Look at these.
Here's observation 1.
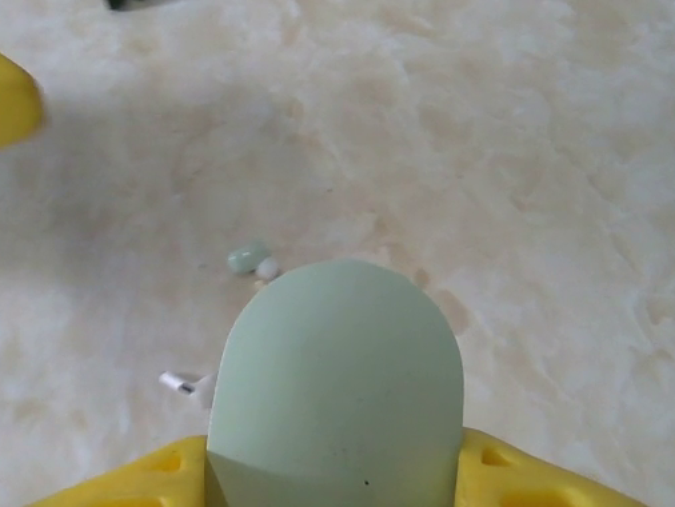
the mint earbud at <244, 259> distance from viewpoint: 10.8 inches.
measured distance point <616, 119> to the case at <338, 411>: 11.8 inches.
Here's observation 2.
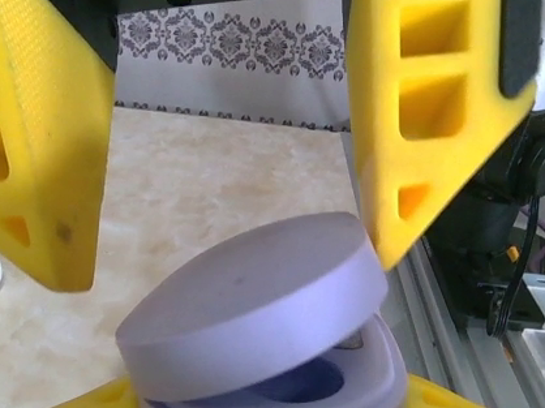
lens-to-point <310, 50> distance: 26.7 inches.
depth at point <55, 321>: 13.0 inches.
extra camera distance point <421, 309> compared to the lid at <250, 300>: 13.0 inches.
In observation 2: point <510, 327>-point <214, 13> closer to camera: Point <510, 327>.
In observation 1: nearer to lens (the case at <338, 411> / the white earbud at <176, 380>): The case.
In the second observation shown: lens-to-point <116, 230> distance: 16.7 inches.
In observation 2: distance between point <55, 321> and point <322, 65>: 19.3 inches.
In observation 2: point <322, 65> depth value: 27.2 inches.
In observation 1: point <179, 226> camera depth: 11.6 inches.
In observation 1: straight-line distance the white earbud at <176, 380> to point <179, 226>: 3.5 inches.
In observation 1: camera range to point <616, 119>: 12.3 inches.
